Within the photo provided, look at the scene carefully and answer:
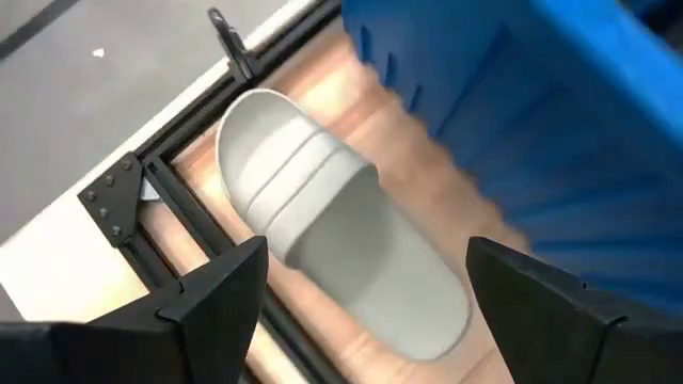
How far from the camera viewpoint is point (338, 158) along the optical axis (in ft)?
0.813

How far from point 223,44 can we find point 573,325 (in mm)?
323

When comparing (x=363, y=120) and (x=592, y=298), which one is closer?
(x=592, y=298)

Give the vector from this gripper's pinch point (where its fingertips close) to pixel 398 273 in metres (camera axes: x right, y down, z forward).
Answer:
(0.032, 0.041, 0.157)

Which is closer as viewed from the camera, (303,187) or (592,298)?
(592,298)

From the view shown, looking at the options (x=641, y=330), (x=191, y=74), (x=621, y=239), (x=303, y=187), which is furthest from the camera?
(x=191, y=74)

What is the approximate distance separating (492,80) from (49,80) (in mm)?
1772

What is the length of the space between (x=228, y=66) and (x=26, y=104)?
158.0cm

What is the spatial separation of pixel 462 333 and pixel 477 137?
0.141m

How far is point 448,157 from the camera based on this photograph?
0.302 meters

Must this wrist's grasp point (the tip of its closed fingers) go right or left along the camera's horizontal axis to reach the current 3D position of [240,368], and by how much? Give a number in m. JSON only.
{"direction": "left", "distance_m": 0.036}

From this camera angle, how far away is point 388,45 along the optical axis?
0.247 metres

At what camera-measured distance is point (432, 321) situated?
254mm

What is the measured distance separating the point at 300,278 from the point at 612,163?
230 mm

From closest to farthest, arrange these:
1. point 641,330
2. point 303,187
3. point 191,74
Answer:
1. point 641,330
2. point 303,187
3. point 191,74

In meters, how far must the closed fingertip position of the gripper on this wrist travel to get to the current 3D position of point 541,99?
0.100

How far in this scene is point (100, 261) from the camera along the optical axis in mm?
302

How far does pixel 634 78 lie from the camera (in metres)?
0.099

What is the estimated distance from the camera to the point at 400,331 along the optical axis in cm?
25.6

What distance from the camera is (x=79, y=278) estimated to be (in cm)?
30.1

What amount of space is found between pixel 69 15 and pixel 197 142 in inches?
63.76

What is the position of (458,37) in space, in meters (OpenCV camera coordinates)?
(0.055, -0.076, 0.165)

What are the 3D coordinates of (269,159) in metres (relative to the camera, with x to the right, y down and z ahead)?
(-0.056, -0.027, 0.258)

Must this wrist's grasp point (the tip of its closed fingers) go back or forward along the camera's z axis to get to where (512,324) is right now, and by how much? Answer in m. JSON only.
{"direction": "back", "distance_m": 0.025}

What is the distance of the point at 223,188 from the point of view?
31.1 centimetres

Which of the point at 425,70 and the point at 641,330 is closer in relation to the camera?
the point at 641,330

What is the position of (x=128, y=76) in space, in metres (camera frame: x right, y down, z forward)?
(-0.836, -0.462, 1.329)
